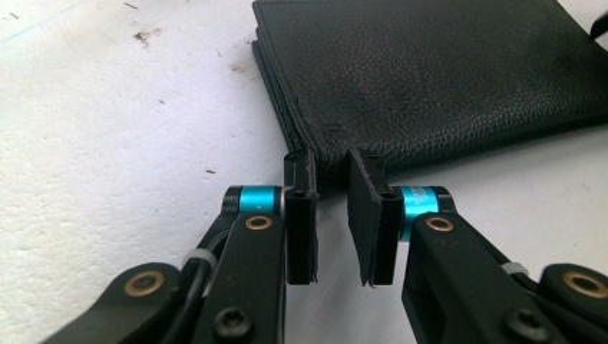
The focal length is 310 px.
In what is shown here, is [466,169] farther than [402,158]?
Yes

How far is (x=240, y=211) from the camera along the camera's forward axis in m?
0.081

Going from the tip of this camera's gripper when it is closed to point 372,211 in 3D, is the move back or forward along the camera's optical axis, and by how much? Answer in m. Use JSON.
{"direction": "back", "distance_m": 0.036}

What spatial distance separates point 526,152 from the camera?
14.5 centimetres

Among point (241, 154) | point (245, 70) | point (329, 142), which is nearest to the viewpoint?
point (329, 142)

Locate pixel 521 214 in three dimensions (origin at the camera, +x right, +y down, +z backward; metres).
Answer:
(0.091, 0.018, -0.129)

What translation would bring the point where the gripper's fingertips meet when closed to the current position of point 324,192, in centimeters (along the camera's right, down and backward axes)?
(-0.3, 0.0, 0.7)

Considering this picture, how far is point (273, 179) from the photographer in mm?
123

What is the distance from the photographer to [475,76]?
13.9cm

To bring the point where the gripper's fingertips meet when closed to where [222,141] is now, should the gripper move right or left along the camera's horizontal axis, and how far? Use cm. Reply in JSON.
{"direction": "left", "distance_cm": 4.3}

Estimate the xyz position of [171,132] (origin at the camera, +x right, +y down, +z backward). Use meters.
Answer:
(-0.054, -0.016, -0.127)

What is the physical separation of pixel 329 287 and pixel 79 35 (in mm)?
161

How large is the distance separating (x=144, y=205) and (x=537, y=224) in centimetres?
15.5

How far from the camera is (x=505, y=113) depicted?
12.8 centimetres

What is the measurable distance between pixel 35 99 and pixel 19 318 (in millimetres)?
86

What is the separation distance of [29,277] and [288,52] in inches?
4.62

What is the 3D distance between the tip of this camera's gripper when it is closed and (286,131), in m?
0.029

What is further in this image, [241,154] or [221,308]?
[241,154]

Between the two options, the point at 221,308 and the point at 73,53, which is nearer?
the point at 221,308

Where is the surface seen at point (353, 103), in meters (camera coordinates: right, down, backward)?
(0.018, -0.025, -0.116)

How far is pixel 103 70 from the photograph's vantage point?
0.454ft

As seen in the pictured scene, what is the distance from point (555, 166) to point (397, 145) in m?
0.093

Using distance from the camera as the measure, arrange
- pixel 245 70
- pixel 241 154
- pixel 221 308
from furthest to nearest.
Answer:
pixel 245 70 → pixel 241 154 → pixel 221 308

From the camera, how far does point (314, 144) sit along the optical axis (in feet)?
0.336

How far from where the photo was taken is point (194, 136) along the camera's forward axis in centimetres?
12.8

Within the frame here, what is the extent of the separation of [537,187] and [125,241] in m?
0.168

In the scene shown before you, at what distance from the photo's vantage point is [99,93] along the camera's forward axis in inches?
5.20
